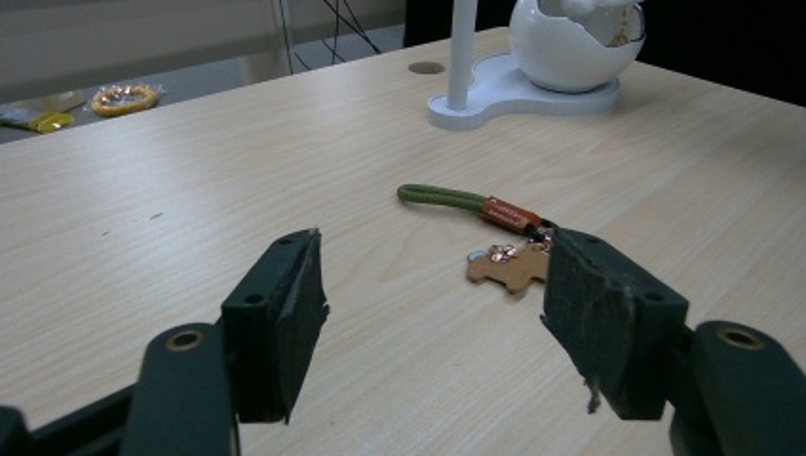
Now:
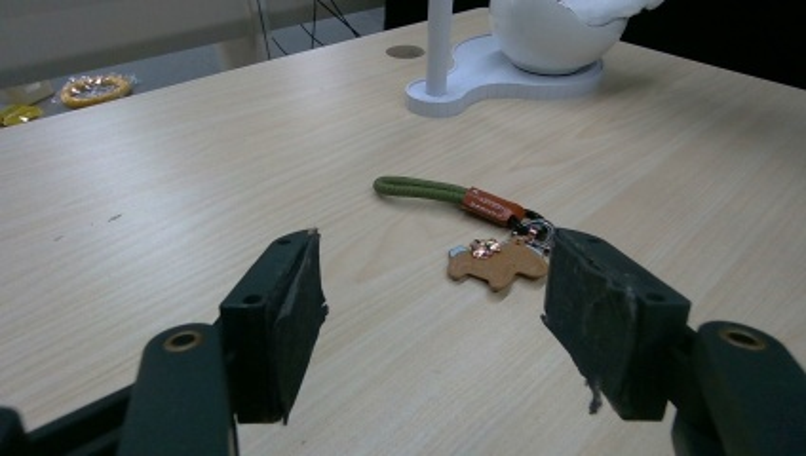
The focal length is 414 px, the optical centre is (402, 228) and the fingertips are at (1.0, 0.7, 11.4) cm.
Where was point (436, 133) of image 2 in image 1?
[456, 146]
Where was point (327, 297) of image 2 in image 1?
[335, 296]
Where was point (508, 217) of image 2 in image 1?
[525, 225]
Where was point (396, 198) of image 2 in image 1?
[418, 205]
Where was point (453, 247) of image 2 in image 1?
[472, 252]
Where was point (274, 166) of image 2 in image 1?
[302, 173]
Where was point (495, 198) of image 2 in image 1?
[513, 207]
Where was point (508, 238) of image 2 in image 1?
[524, 244]
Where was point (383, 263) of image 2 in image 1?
[405, 264]
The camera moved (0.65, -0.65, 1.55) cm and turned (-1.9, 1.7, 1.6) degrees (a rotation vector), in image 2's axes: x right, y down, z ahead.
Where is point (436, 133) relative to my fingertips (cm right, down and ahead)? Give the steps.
In image 1: (456, 146)
Lens distortion: small
Without the rotation = (456, 146) rotated by (1.9, -1.7, -1.6) degrees = (441, 131)
Disparity in x = 441 - 436 = 5 px, too small to triangulate
Depth by eye: about 35.9 cm
Right of the camera = (x - centre x) * depth / focal length = (436 - 402) * 35.9 / 414 = 2.9 cm
Down from the camera = (y - centre y) * depth / focal length = (133 - 228) * 35.9 / 414 = -8.2 cm
From the fingertips = (right, down, depth) - fingertips = (2.9, -8.2, 35.9) - (1.0, 0.7, 11.4) = (1.9, -8.9, 24.5) cm
Between the fingers? no
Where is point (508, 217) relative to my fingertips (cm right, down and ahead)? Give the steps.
In image 1: (525, 225)
Lens distortion: small
Without the rotation = (525, 225) rotated by (1.9, -1.7, -1.6) degrees = (512, 208)
Disparity in y = 208 - 217 = -9 px, too small to triangulate
Depth by eye: about 26.2 cm
Right of the camera = (x - centre x) * depth / focal length = (508 - 402) * 26.2 / 414 = 6.7 cm
Down from the camera = (y - centre y) * depth / focal length = (217 - 228) * 26.2 / 414 = -0.7 cm
From the fingertips = (right, down, depth) - fingertips = (6.7, -0.7, 26.2) - (1.0, 0.7, 11.4) = (5.7, -1.4, 14.8) cm
Between the fingers? no
